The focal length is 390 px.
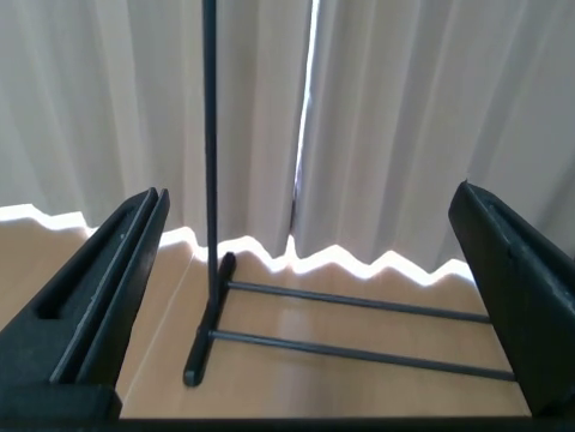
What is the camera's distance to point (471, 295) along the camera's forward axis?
108.5cm

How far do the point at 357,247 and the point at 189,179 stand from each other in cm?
51.2

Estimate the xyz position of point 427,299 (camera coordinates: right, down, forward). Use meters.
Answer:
(0.380, 0.227, 1.067)

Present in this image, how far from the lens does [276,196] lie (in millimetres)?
1056

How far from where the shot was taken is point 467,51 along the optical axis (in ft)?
2.665

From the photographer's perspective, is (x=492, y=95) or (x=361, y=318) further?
(x=361, y=318)

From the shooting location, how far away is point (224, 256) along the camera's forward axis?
1126 millimetres

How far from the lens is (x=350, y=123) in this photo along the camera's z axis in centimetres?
94.3

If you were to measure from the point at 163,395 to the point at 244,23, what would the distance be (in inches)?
32.04

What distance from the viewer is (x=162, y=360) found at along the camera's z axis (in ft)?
2.771

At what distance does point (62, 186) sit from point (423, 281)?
43.16 inches

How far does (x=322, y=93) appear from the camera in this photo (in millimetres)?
891

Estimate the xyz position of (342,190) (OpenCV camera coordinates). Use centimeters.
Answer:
(14.5, -7.0, 105.2)

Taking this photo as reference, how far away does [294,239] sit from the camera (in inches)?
44.85

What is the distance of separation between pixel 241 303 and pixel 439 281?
56.7cm

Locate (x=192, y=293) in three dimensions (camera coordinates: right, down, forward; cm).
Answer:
(-25.0, 20.1, 100.8)

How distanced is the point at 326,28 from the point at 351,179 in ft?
1.232

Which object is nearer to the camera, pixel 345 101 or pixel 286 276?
pixel 345 101

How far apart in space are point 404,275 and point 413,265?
39mm

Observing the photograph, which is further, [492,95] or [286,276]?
[286,276]

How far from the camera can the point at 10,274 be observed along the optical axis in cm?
102.2
